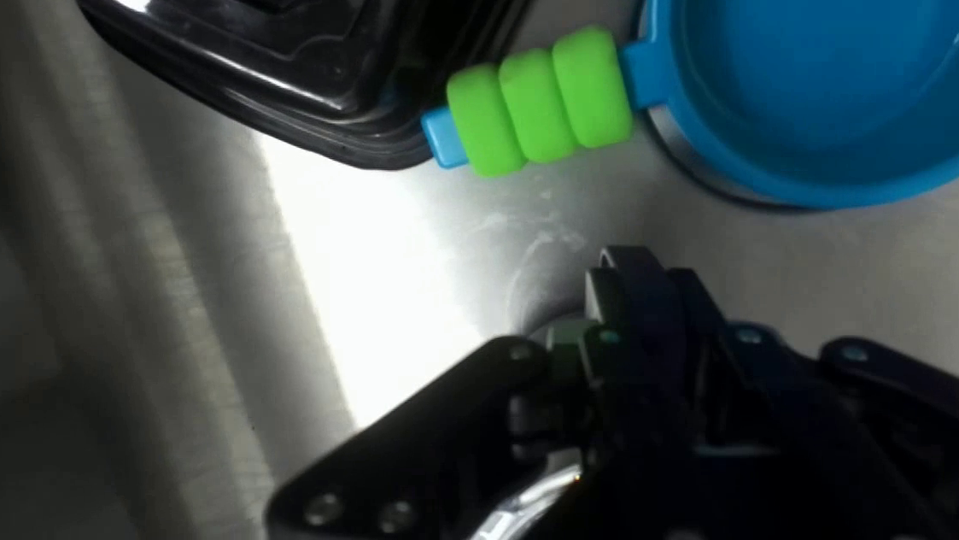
Let me know whether the green grip exceeds 10 millimetres in width.
Answer: yes
Checking: how far is the green grip at pixel (540, 101) from the blue pan at pixel (828, 52) in millimetres? Tell me briefly.
Answer: About 104 millimetres apart.
farther from camera: the blue pan or the green grip? Answer in a sentence.
Answer: The blue pan is the more distant one.
If you measured the green grip with a tape, what would you get along its longest side in millimetres? Tell me briefly.
Answer: 49 millimetres, roughly.
